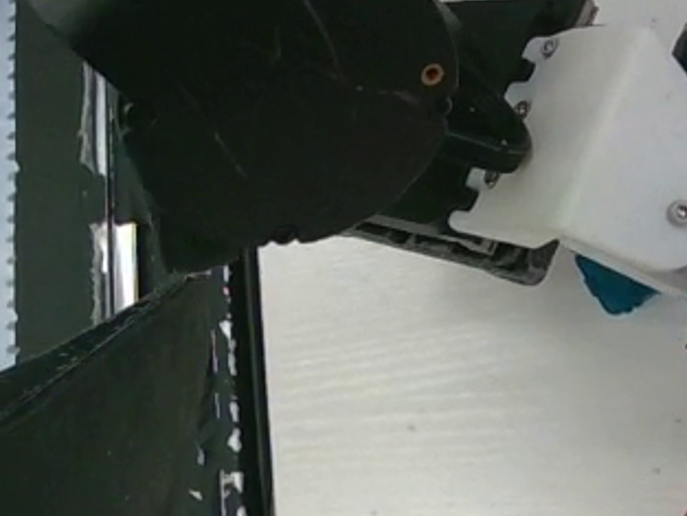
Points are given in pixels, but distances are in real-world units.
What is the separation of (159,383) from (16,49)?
38.4 centimetres

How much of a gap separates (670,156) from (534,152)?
3.6 centimetres

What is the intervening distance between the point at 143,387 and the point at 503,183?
11.7 cm

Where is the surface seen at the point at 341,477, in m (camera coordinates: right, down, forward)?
(0.000, 0.092, 0.369)

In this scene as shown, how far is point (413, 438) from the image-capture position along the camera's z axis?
1.180 ft

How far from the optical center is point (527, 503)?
1.110ft

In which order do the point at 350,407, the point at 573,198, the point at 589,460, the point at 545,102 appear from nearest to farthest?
the point at 573,198 → the point at 545,102 → the point at 589,460 → the point at 350,407

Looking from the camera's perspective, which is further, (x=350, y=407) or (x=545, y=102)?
(x=350, y=407)

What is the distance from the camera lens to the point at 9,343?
43.6 centimetres

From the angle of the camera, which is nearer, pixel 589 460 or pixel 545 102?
pixel 545 102

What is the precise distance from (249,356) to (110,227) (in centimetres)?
9.6

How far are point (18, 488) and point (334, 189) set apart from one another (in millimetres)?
102

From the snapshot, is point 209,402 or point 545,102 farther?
point 209,402

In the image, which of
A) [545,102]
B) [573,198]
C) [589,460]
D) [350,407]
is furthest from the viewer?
[350,407]

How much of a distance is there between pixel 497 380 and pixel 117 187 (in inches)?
8.11

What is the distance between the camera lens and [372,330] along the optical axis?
373 millimetres

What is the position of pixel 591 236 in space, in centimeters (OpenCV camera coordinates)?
(5.3, -0.5, 17.8)

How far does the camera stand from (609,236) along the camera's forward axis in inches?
6.99

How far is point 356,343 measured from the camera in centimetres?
37.5

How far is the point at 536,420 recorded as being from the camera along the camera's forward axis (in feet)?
1.12

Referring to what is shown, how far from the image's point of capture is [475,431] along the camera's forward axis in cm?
35.0

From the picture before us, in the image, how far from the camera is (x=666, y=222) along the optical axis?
177 millimetres

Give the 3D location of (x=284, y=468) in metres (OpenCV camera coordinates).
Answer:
(-0.024, 0.089, 0.379)
